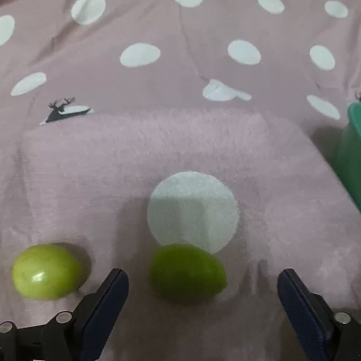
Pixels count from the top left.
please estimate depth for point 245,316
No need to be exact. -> 12 cm
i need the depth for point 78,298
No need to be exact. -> 12 cm
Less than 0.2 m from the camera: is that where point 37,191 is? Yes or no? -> yes
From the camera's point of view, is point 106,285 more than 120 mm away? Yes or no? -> no
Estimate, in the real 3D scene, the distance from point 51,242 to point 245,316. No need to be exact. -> 14 cm
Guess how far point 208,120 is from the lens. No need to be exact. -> 21 cm
